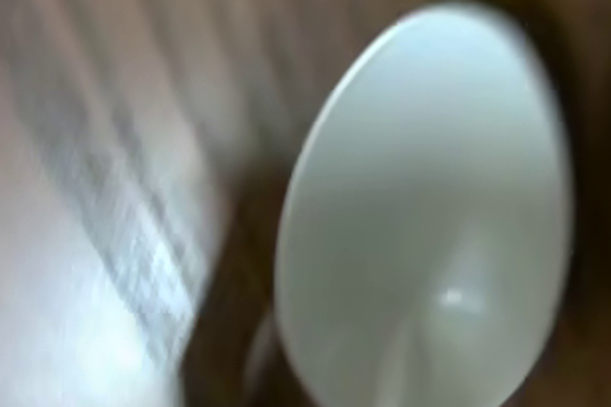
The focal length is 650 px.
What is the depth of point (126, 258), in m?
0.097
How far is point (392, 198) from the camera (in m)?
0.087
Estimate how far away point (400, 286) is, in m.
0.091
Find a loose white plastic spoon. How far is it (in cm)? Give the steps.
Position in the image: (428, 272)
Edge pixels: (275, 299), (541, 352)
Apparent size = √((541 - 275)² + (352 - 299)²) = 271 px
Real size ≈ 3.9 cm
Depth = focal length · real size / apparent size = 650 · 3.9 / 271 = 9.4 cm
